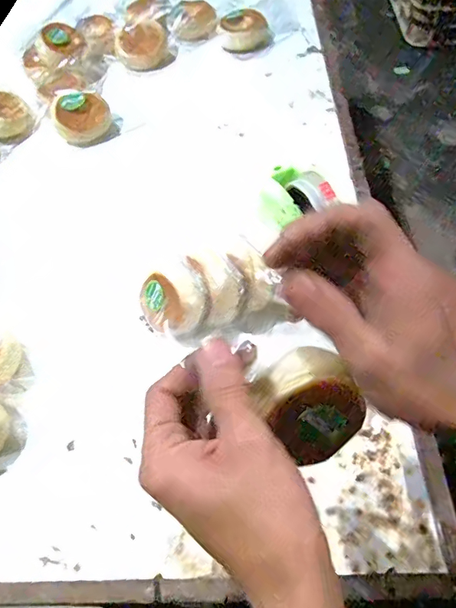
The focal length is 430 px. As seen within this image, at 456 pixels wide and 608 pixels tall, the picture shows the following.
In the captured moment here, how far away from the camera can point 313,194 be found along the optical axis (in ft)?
1.543

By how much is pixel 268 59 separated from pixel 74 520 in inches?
32.42

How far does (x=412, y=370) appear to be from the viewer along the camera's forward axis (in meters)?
0.215

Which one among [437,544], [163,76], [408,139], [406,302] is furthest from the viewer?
[408,139]

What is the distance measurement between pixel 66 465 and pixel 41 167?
0.509m

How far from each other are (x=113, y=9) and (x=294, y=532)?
1.097m

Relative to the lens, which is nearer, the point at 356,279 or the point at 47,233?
the point at 356,279

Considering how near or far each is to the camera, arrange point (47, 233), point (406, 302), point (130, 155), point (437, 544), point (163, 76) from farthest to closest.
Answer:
point (163, 76)
point (130, 155)
point (47, 233)
point (437, 544)
point (406, 302)

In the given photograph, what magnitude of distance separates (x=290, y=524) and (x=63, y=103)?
0.714m

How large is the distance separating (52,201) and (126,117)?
8.18 inches

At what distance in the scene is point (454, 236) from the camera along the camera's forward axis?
0.980m

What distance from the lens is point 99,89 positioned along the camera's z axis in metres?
0.789

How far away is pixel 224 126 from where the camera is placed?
2.405 feet

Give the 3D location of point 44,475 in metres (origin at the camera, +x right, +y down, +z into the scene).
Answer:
(-0.192, 0.179, 0.451)

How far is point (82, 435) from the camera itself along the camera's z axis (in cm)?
47.1

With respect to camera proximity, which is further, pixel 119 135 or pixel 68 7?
pixel 68 7

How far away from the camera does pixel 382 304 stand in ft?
0.703

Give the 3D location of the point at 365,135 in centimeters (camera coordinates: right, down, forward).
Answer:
(34.8, -42.9, 110.9)

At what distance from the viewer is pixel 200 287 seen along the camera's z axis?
48.1 centimetres

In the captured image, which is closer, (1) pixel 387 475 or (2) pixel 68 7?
(1) pixel 387 475

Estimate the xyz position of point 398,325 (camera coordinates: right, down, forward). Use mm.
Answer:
(84, 11, 214)

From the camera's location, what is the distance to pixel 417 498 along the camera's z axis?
0.422 metres

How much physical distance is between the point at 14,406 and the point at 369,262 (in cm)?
42.2
